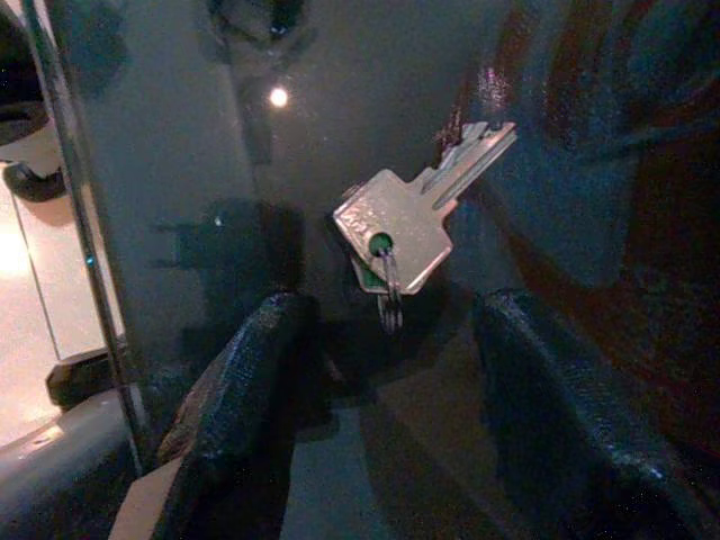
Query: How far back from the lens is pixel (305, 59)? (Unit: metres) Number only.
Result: 0.121
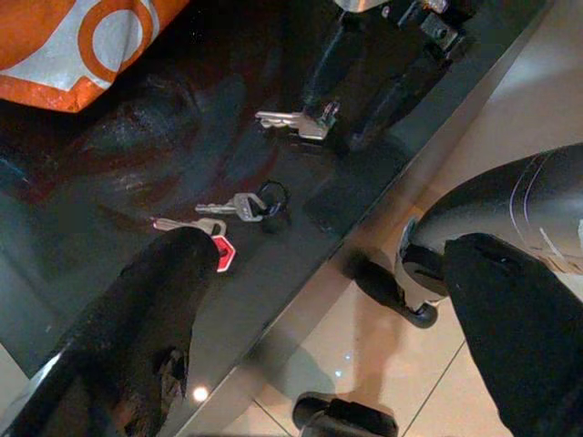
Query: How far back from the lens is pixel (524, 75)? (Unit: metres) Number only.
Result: 0.487
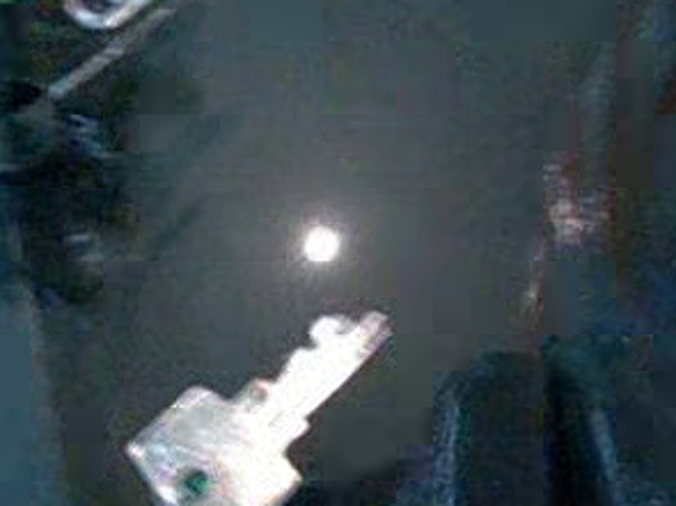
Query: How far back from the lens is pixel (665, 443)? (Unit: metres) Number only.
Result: 0.070
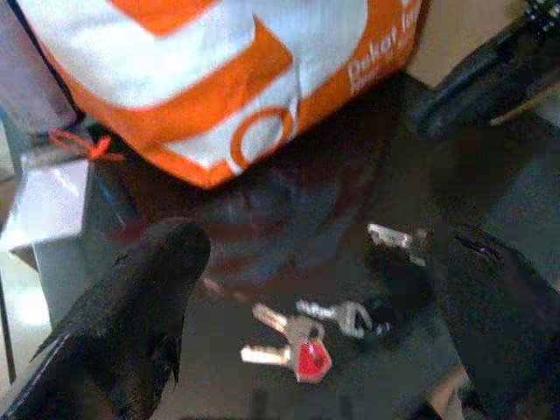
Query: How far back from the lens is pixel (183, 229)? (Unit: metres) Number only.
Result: 0.087
